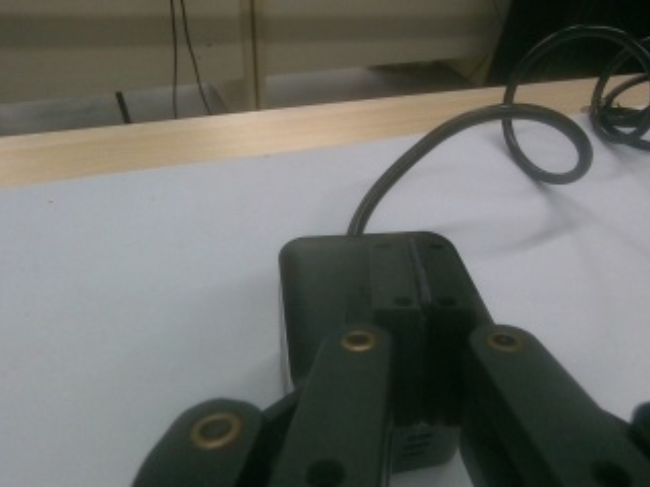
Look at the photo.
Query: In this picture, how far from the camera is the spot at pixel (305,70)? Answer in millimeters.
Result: 1432 millimeters.
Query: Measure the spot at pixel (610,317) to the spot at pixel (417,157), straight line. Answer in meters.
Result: 0.122 meters.
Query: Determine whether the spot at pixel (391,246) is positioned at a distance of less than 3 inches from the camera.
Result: No.
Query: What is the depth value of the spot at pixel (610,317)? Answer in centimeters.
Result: 20.2 centimeters.
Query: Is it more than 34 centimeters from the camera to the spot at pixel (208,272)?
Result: No.
